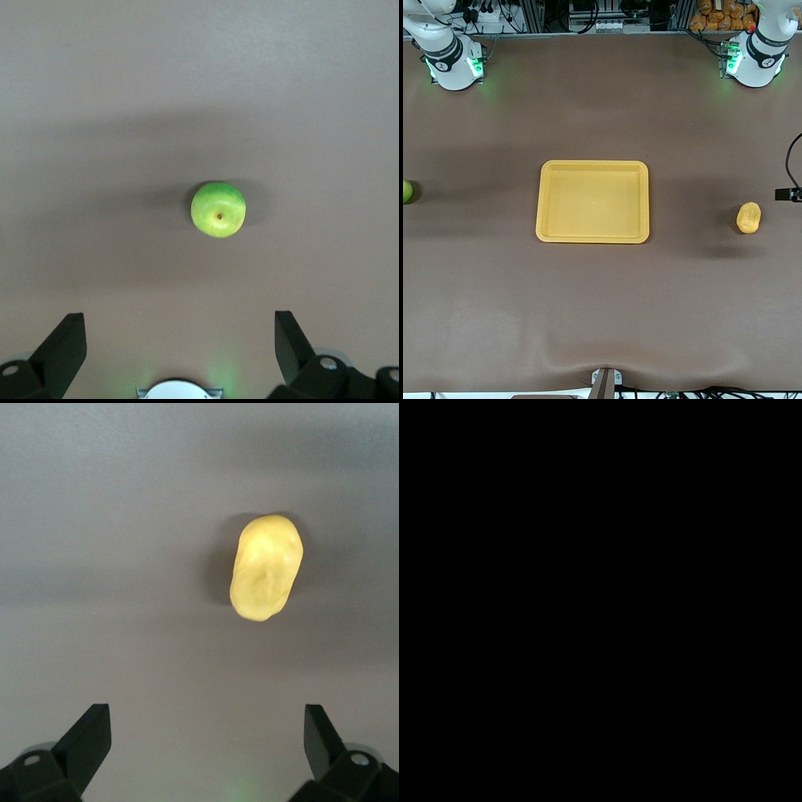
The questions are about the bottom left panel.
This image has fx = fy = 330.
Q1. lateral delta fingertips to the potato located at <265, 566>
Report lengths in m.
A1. 0.040 to the right

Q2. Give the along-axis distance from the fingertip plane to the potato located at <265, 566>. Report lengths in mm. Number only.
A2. 110

